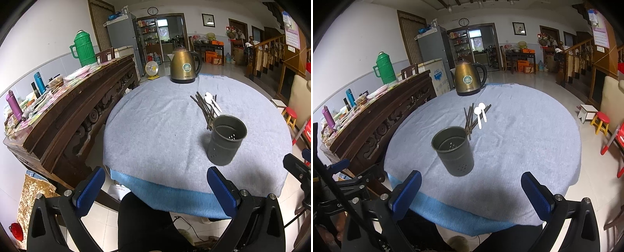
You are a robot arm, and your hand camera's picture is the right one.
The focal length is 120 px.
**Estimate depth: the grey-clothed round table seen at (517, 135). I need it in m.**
0.357

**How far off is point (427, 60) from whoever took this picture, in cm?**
243.0

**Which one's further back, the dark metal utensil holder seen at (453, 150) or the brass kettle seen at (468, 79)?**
brass kettle

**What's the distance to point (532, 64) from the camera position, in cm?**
317.7

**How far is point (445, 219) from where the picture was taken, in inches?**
8.0

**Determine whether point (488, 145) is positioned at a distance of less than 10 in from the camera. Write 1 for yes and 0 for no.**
0

